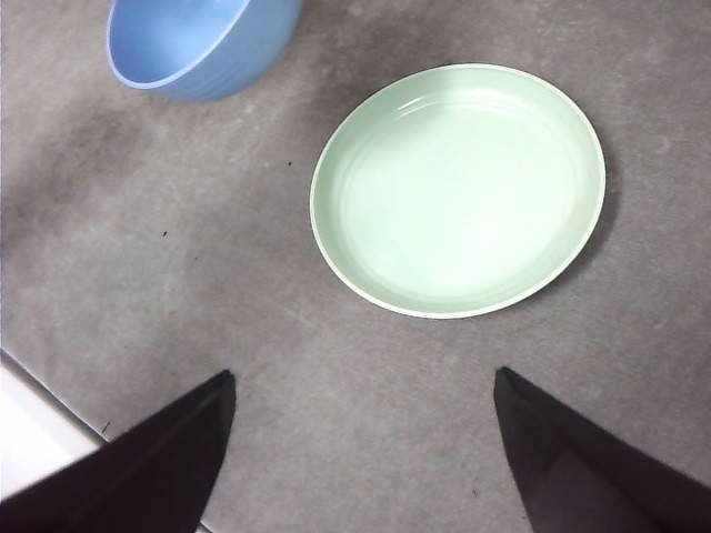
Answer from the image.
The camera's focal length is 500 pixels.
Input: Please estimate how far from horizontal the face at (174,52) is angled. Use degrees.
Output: 45
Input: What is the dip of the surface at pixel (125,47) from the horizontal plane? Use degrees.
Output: 57
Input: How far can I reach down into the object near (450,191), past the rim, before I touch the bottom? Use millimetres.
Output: 22
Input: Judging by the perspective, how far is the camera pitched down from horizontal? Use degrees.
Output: 62
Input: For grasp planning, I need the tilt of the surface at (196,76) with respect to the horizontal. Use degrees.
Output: 75
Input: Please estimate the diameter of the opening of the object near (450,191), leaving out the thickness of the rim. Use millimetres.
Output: 191
